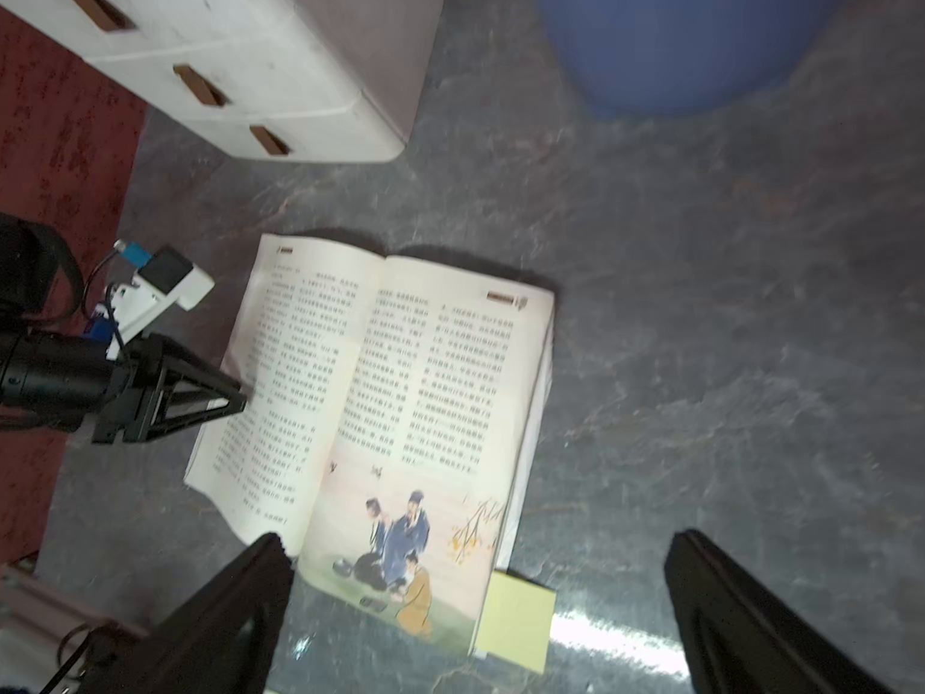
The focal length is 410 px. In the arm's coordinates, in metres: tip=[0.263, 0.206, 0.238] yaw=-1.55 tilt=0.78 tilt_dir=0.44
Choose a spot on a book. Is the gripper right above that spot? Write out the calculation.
Book: pixel (390, 397)
Spot straight below the gripper: (589, 473)
Gap right in the image ≈ -0.155 m
Gap up in the image ≈ 0.052 m
Image right, in the arm's axes = (cos(yaw), sin(yaw)) = (cos(-1.55), sin(-1.55)) = (0.021, -1.000)
Image up, in the arm's axes = (-sin(yaw), cos(yaw)) = (1.000, 0.021)
Move = gap right × image right + gap up × image up = -0.155 × (0.021, -1.000) + 0.052 × (1.000, 0.021) = (0.049, 0.156) m
Target = tip + move = (0.263, 0.206) + (0.049, 0.156) = (0.312, 0.362) m
Length of the move = √(0.049² + 0.156²) = 0.164 m
Lined up (within 0.02 m)? 0.164 ≥ 0.02, so no
